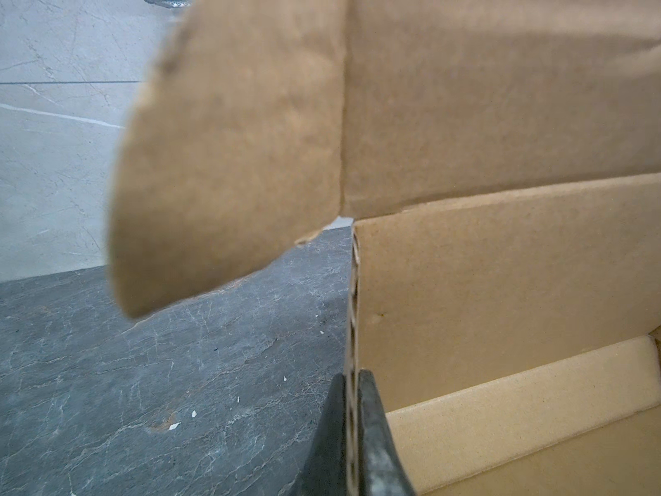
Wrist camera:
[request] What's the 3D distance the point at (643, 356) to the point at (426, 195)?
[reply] 28.1 centimetres or so.
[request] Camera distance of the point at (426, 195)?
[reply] Looks like 6.8 centimetres.
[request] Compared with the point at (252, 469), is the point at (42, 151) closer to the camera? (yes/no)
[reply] No.
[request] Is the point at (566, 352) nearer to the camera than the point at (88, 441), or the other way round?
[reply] Going with the point at (566, 352).
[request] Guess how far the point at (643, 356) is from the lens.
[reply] It's roughly 20.5 centimetres from the lens.
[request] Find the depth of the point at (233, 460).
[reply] 21.0 centimetres.
